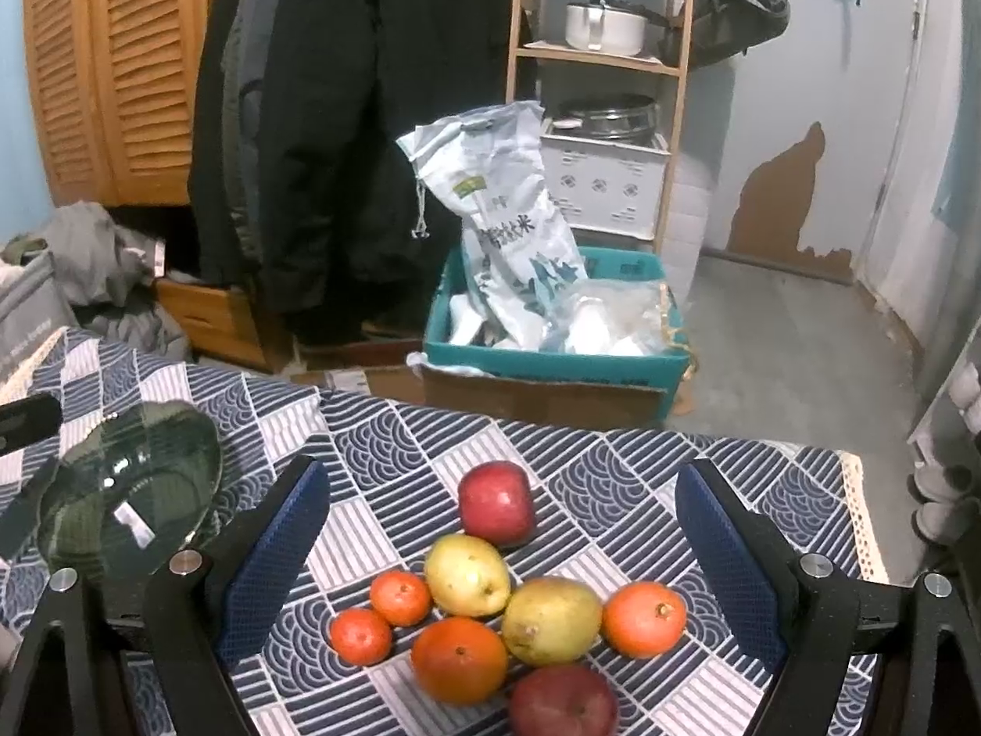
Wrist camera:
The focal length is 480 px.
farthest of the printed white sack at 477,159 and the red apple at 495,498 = printed white sack
